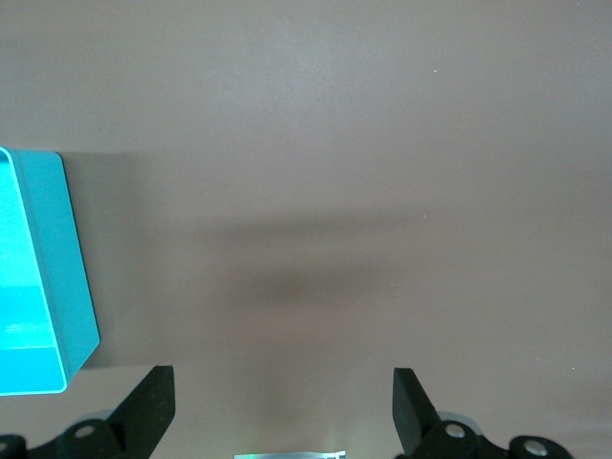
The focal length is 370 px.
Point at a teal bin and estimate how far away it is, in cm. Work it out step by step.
Pixel: (67, 329)
Endpoints: (49, 152), (49, 392)
Span in pixels = 392 - 152 = 240 px
True span ≈ 32.2 cm
Distance = focal length * true span / span in pixels = 370 * 32.2 / 240 = 49.6 cm
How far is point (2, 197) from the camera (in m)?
0.516
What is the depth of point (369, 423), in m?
0.635
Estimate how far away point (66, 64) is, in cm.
48.0
